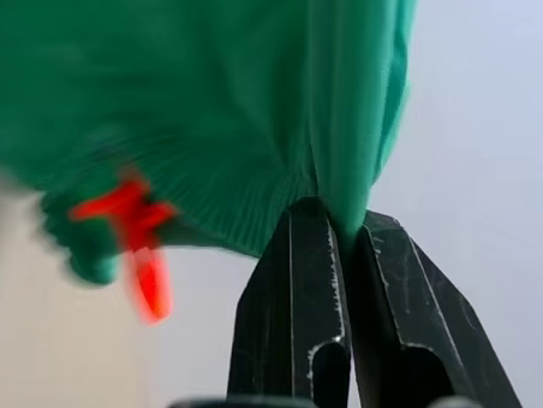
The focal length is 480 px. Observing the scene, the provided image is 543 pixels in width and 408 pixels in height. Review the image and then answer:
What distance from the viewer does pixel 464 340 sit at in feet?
0.201

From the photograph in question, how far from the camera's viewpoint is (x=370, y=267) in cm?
7.0

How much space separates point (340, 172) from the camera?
7.8cm

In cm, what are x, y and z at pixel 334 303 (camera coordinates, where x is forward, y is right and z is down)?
(6.4, 0.8, 1.3)

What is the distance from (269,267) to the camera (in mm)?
71

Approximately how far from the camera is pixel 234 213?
129mm

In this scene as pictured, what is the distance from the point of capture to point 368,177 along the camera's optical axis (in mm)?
79

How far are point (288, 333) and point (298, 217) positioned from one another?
2.2 centimetres

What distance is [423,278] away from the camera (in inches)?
2.69

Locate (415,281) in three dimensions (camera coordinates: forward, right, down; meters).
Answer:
(0.068, 0.021, 0.011)

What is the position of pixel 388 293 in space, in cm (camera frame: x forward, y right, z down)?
(6.6, 1.6, 1.2)

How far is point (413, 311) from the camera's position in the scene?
0.209ft

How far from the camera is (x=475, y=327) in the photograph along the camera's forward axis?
0.207 ft
